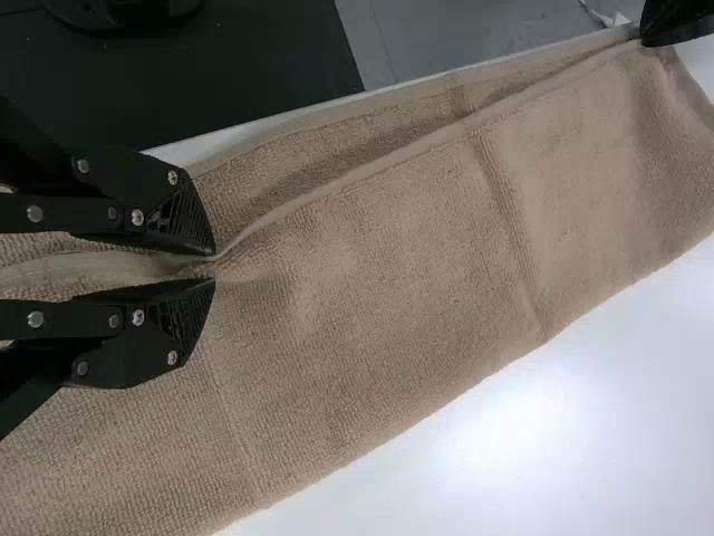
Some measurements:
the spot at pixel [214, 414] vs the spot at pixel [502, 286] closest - The spot at pixel [214, 414]
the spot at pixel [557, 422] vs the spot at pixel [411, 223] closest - The spot at pixel [411, 223]
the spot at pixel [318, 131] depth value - 22.8 cm
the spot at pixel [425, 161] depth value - 24.8 cm
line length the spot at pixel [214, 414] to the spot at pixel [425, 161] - 17.2 cm
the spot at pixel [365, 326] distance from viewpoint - 23.7 cm
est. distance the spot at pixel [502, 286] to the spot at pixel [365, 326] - 8.9 cm
